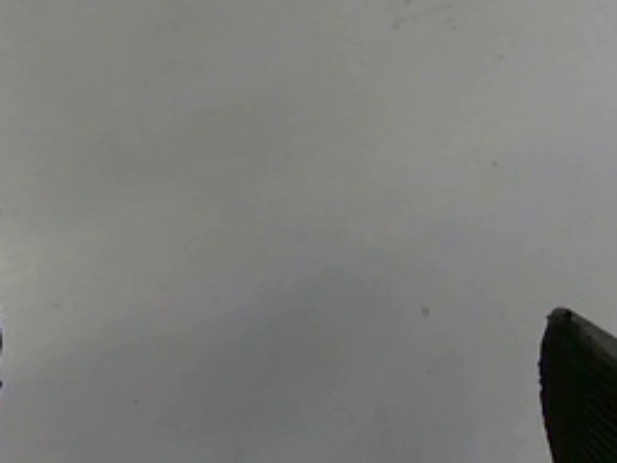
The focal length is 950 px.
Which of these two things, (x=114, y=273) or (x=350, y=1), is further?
(x=350, y=1)

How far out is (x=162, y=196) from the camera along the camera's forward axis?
0.33 metres

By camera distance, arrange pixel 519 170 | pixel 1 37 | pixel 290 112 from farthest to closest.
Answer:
pixel 519 170 → pixel 290 112 → pixel 1 37

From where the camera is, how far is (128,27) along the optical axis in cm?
33.4

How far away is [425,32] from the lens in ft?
1.19

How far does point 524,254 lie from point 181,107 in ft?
0.47

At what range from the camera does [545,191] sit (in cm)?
37.2

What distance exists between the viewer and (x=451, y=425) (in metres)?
0.35

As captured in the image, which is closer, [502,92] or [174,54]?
[174,54]

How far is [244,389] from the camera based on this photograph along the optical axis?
33.4cm

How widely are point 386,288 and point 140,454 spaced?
10.6 cm

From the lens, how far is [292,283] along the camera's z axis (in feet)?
1.12

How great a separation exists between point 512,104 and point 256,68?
10.3 centimetres

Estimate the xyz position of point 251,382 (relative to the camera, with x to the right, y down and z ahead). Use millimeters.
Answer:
(-20, 53, 334)

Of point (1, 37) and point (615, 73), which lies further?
point (615, 73)

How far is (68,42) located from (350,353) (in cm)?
14.9

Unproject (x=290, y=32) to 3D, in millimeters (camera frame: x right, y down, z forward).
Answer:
(-7, -74, 349)

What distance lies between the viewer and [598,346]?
12.3 centimetres

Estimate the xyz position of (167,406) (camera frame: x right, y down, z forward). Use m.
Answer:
(-0.049, 0.060, 0.326)

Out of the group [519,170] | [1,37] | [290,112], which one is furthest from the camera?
[519,170]

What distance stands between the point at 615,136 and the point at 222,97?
162mm

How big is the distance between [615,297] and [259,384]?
0.15 m

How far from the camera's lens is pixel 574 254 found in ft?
1.22
